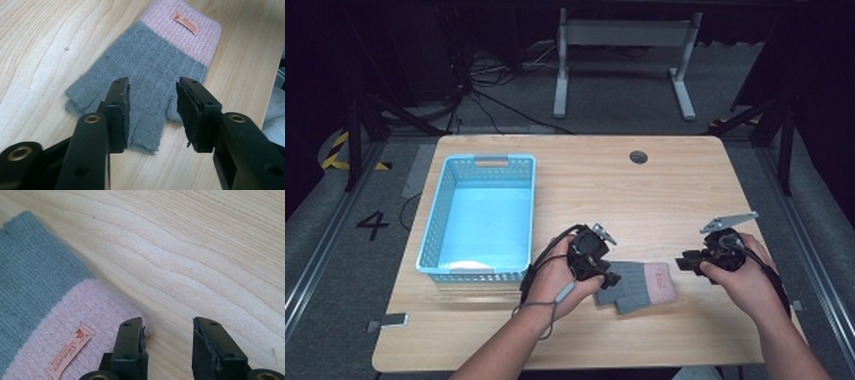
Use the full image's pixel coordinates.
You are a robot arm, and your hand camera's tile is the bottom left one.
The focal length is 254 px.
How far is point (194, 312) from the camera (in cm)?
16.9
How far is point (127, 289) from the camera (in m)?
0.181
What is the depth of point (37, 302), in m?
0.168
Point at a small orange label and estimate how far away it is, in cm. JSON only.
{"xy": [70, 351], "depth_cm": 13.3}
